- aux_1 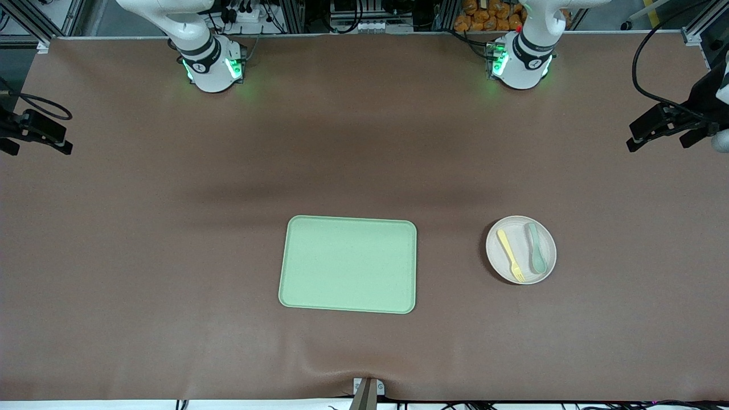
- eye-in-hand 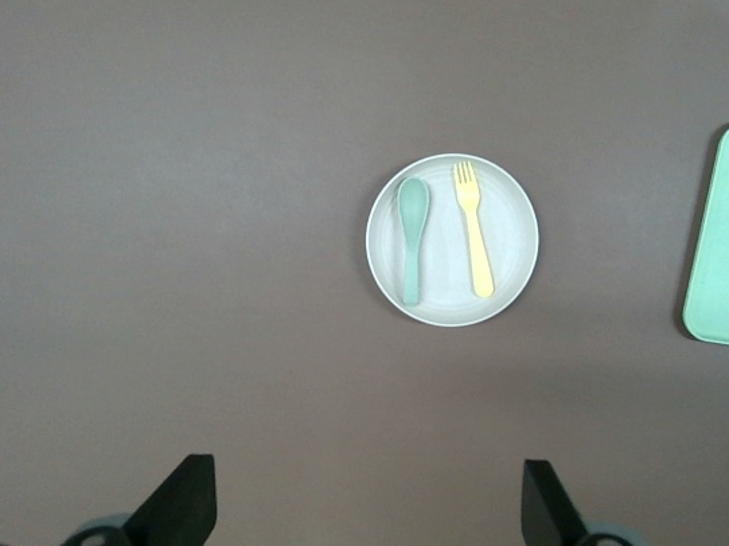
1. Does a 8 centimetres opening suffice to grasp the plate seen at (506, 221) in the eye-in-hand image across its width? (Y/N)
N.
